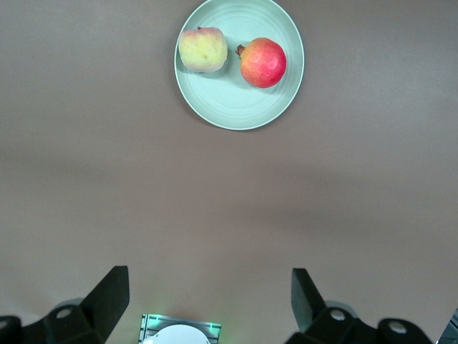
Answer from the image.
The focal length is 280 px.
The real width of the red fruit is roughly 7.4 cm.
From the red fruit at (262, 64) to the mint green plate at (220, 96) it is 11.0 cm.
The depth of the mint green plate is 51.3 cm.
